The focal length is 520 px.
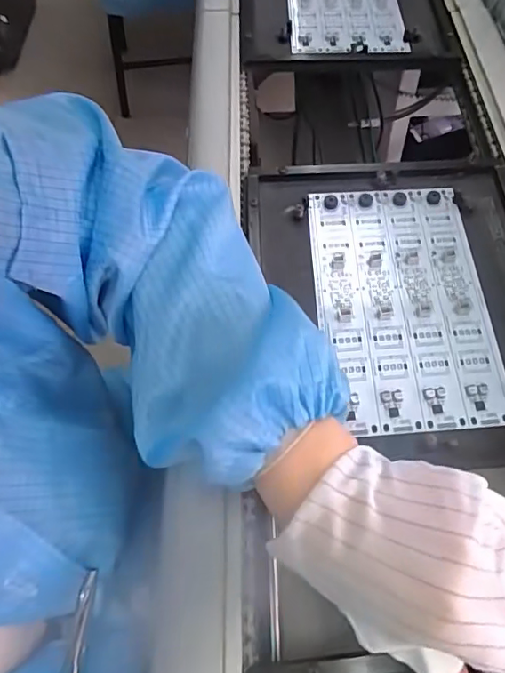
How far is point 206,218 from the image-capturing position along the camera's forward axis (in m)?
0.32

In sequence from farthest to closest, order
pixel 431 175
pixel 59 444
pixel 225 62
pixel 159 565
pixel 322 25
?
pixel 225 62 → pixel 322 25 → pixel 431 175 → pixel 159 565 → pixel 59 444

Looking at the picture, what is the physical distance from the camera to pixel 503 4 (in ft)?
1.66

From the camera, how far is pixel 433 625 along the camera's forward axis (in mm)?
229

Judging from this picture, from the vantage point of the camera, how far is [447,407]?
0.35m

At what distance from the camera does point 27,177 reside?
258 millimetres

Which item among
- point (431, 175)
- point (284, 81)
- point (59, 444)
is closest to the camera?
point (59, 444)

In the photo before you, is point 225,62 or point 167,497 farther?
point 225,62

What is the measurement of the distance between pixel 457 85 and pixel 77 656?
583 mm

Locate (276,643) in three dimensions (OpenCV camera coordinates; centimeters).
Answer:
(1.7, 16.4, 31.1)

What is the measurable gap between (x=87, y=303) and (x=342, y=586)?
7.83 inches

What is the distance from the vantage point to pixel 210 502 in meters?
0.35

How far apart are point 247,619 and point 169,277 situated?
0.20m

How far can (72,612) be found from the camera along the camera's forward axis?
12.43 inches

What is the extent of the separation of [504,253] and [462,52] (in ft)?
0.84

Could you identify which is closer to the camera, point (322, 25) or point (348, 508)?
point (348, 508)

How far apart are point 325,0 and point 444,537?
585 mm

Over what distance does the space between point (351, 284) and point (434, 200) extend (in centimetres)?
11.4

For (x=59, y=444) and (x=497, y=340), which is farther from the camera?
(x=497, y=340)

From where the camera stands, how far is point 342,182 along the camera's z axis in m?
0.44

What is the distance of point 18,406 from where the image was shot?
280 mm

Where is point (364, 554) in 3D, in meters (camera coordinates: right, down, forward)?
(0.053, 0.097, 0.248)

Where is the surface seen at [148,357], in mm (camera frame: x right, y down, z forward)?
(-57, 9, 312)
